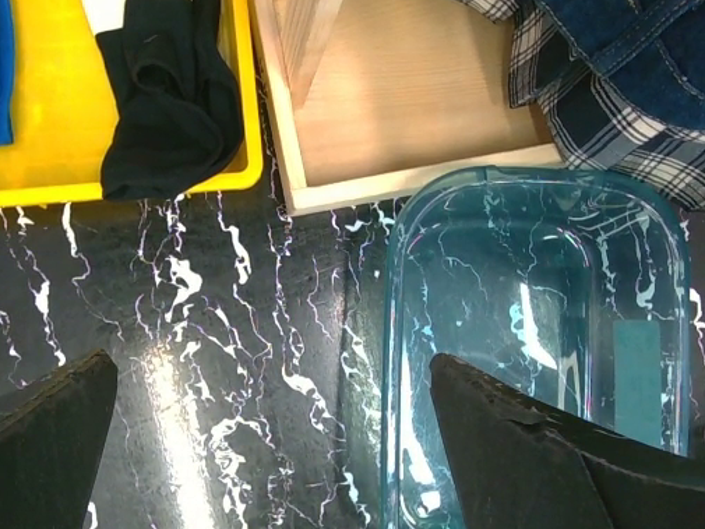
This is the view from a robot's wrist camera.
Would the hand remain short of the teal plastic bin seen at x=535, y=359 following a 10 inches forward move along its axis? nope
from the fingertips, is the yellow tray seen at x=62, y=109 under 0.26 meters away nope
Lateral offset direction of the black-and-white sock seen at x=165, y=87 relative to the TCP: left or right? left
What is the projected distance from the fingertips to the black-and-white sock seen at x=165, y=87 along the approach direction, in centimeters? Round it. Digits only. 33
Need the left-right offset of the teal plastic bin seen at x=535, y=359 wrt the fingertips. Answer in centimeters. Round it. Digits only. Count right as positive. +24
